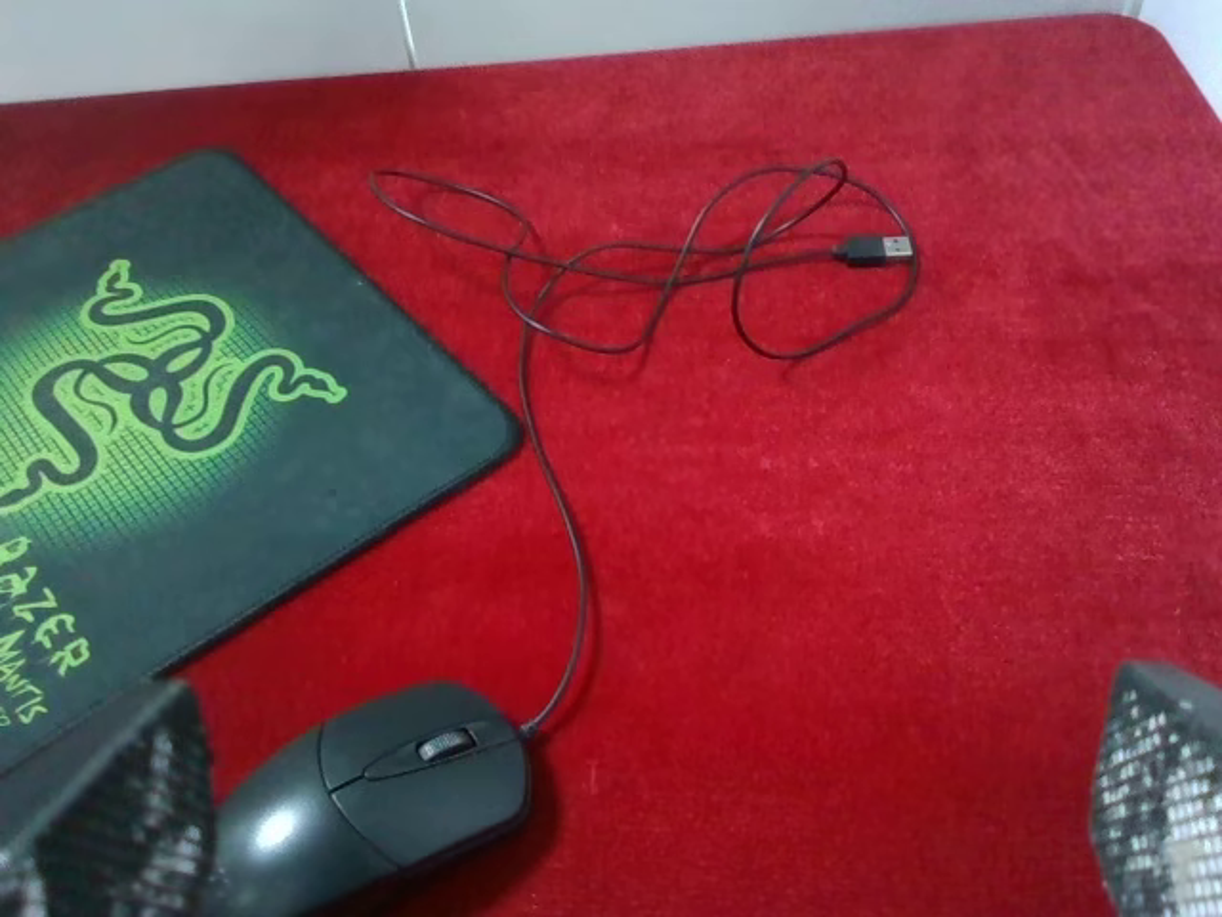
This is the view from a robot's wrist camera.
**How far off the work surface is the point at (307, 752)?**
About 3.3 cm

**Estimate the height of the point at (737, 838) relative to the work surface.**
About 0.0 cm

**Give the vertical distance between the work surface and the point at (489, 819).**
About 2.2 cm

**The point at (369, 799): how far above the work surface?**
About 3.5 cm

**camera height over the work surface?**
About 35.7 cm

